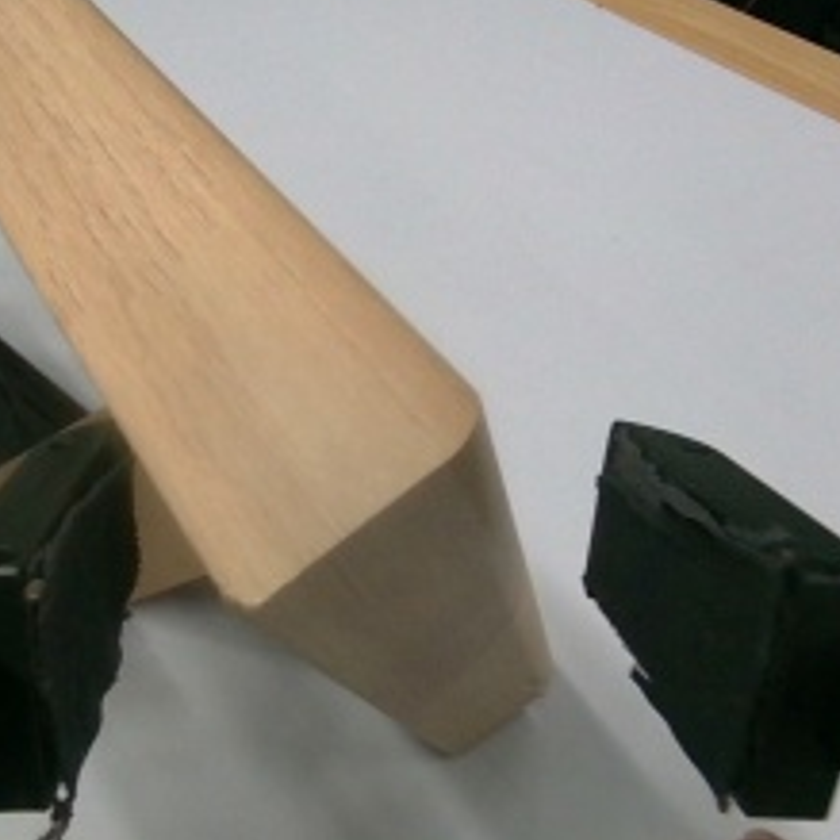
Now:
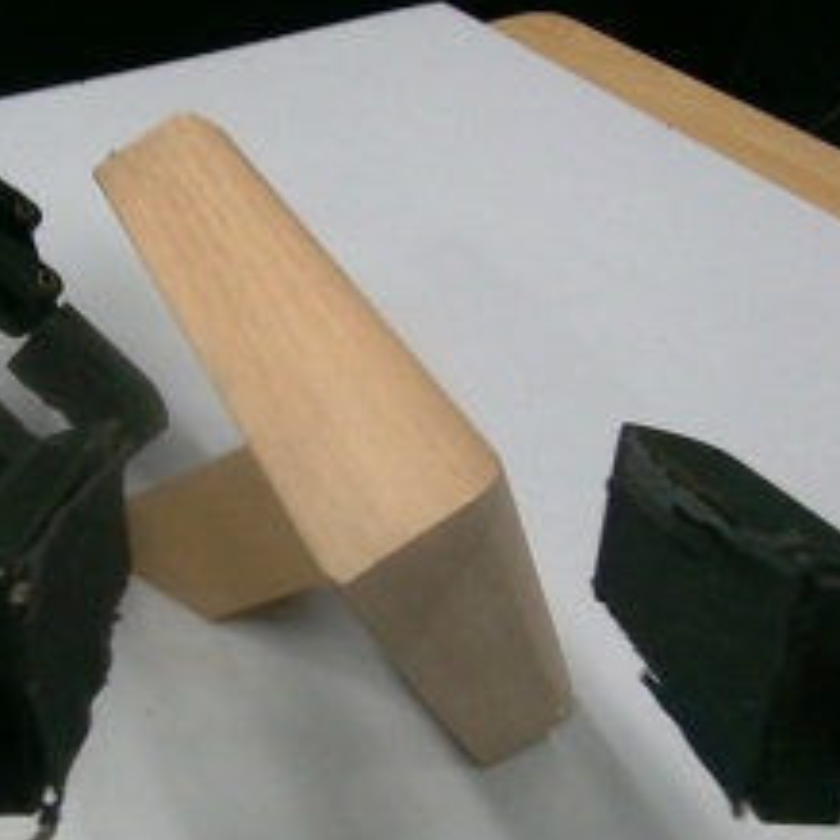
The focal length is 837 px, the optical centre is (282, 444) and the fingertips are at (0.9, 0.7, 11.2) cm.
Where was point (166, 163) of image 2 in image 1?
out of view
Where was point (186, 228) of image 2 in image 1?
[10, 98]
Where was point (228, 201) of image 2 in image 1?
[71, 62]
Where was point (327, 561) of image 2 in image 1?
[229, 581]
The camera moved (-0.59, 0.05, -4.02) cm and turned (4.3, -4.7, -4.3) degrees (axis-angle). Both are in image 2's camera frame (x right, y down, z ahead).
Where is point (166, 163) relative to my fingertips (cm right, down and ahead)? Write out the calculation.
In image 1: out of view, so can't triangulate
Estimated depth: about 17.4 cm
Right of the camera = (x - centre x) * depth / focal length = (166 - 282) * 17.4 / 837 = -2.4 cm
Down from the camera = (y - centre y) * depth / focal length = (163 - 444) * 17.4 / 837 = -5.8 cm
From the fingertips = (right, down, depth) - fingertips = (-2.4, -5.8, 17.4) - (0.9, 0.7, 11.2) = (-3.3, -6.5, 6.2) cm
Between the fingers? no
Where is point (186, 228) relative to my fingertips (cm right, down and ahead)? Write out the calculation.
In image 1: (10, 98)
Lens distortion: small
With the camera's turn undone = (10, 98) rotated by (-4.3, 4.7, 4.3) degrees = (113, 160)
Parallax in x = 113 - 186 = -73 px
Pixels from centre = 113 - 282 = -169 px
Depth = (focal length * move right - pixels from centre * move ahead) / parallax = (837 * (-0.59) - (-169) * (-4.02)) / (-73) = (-493.83 - 679.38) / (-73) = -1173.21 / (-73) = 16.1 cm
Right of the camera = (x - centre x) * depth / focal length = (186 - 282) * 16.1 / 837 = -1.8 cm
Down from the camera = (y - centre y) * depth / focal length = (228 - 444) * 16.1 / 837 = -4.2 cm
From the fingertips = (right, down, depth) - fingertips = (-1.8, -4.2, 16.1) - (0.9, 0.7, 11.2) = (-2.7, -4.9, 4.9) cm
Between the fingers? no
